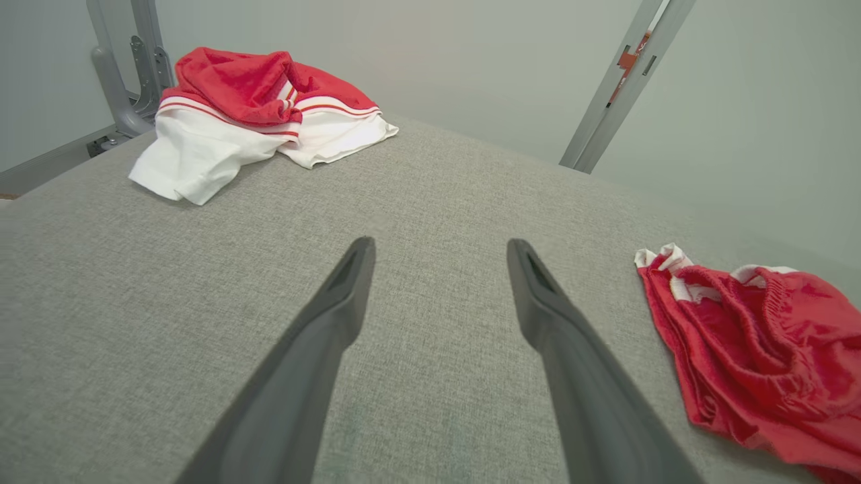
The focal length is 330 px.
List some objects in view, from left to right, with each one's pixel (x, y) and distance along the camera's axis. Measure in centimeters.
- red and white garment: [227, 111], 27.3 cm
- red velvet garment: [273, 89], 33.1 cm

